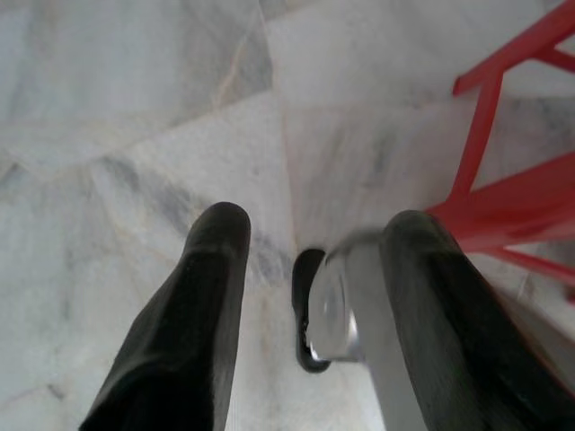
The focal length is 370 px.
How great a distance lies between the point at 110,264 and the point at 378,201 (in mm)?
481

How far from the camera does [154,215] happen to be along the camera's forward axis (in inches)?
25.03

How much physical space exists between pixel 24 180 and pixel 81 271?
0.195 meters

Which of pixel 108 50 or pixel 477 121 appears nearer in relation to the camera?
pixel 477 121

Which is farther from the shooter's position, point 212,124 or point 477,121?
point 212,124

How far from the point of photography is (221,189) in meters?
0.639

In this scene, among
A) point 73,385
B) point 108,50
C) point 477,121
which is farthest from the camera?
point 108,50

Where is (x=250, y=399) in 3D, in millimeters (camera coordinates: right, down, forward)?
(-63, 304, 601)

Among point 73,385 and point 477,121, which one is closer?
point 477,121

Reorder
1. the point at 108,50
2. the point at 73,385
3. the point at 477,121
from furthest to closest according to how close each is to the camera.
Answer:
the point at 108,50 > the point at 73,385 > the point at 477,121

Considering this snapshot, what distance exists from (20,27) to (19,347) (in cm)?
58.1

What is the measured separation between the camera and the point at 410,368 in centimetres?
8.2

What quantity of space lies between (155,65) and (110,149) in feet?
0.575

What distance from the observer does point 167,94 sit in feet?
2.163

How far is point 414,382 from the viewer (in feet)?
0.263

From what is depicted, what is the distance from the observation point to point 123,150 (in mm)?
649

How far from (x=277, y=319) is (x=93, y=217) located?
0.367m

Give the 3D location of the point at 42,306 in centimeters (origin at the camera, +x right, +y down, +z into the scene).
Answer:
(-42.1, 15.5, 62.0)

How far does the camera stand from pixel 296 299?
1.948 ft

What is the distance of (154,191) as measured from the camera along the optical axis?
640 mm

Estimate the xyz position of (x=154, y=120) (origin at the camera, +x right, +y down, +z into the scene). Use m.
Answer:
(-0.242, -0.173, 0.654)

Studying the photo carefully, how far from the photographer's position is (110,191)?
641mm

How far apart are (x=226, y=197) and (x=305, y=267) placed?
0.184m
